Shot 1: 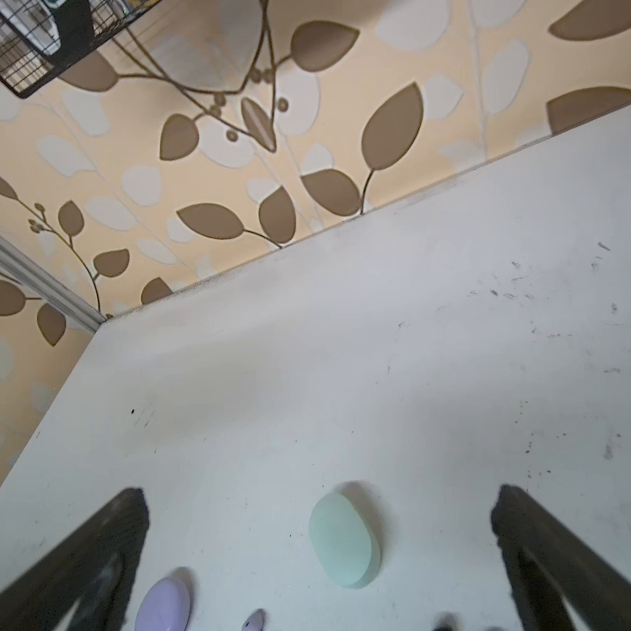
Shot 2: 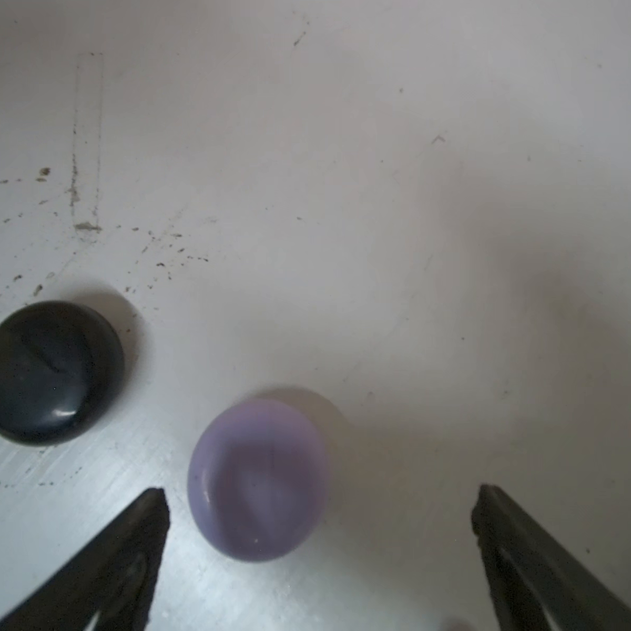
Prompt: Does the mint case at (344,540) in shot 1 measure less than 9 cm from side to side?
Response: Yes

